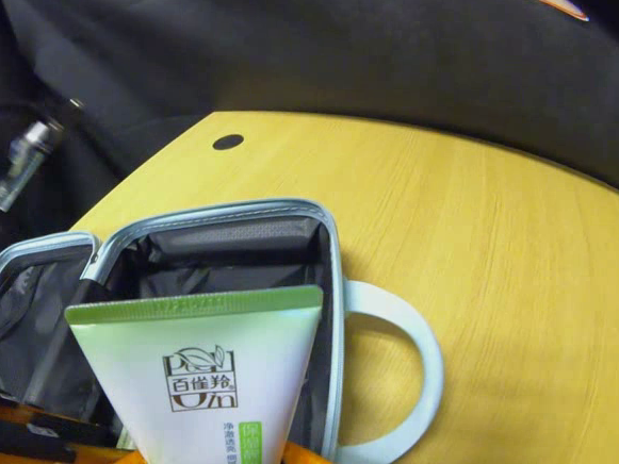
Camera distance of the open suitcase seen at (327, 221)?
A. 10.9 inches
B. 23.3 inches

A. 10.9 inches

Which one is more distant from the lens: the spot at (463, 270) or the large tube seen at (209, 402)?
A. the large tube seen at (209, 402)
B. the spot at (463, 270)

B. the spot at (463, 270)

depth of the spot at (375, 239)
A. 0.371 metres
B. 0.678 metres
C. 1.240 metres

A. 0.371 metres

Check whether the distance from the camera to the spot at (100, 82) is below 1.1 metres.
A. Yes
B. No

A. Yes

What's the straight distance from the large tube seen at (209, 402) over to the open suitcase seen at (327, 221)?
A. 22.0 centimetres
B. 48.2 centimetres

A. 22.0 centimetres

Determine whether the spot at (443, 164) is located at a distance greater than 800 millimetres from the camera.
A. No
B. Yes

A. No

